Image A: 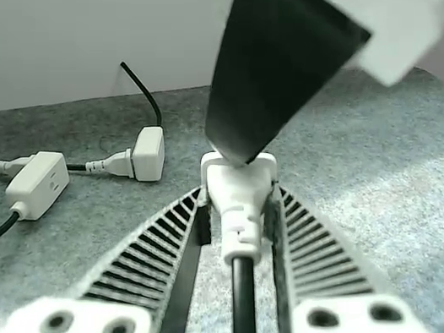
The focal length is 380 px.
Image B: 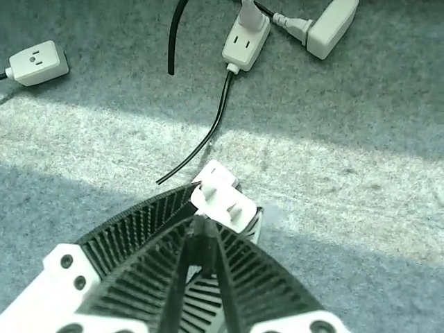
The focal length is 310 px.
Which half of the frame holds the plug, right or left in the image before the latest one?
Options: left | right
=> left
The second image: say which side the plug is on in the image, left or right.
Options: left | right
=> left
